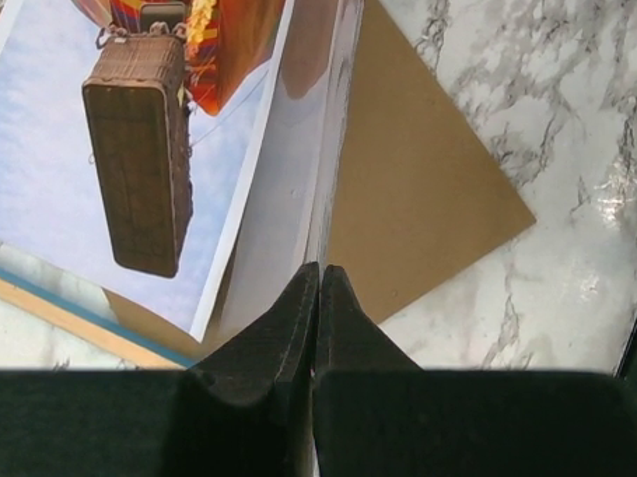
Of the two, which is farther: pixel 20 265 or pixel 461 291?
pixel 20 265

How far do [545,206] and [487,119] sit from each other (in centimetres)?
7.5

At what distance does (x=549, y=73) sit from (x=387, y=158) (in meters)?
0.133

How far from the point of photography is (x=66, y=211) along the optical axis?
0.454 m

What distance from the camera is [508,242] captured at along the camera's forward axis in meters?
0.380

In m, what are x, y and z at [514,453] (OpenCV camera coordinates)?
(0.011, 0.012, 0.031)

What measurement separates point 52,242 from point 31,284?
38 millimetres

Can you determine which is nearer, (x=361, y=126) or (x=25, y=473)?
(x=25, y=473)

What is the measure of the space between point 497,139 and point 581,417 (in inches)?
15.04

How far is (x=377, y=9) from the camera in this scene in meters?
0.411

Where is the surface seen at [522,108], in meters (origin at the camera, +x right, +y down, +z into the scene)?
(0.148, -0.094, 0.385)

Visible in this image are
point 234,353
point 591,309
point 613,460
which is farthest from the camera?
point 591,309

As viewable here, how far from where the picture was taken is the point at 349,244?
402 mm

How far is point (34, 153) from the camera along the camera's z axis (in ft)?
1.517

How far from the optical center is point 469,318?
38.4 centimetres

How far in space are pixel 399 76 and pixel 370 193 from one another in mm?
91

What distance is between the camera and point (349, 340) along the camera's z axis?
3.68 inches

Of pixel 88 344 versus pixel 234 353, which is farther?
pixel 88 344

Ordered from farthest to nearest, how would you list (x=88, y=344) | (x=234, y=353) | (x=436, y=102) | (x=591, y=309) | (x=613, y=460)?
1. (x=88, y=344)
2. (x=436, y=102)
3. (x=591, y=309)
4. (x=234, y=353)
5. (x=613, y=460)

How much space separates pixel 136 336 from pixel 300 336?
36.4 centimetres

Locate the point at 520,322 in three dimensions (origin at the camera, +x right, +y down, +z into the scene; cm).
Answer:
(14.0, 5.8, 37.6)

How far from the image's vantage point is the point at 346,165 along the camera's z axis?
407 mm

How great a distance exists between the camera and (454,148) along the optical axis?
39.0 centimetres
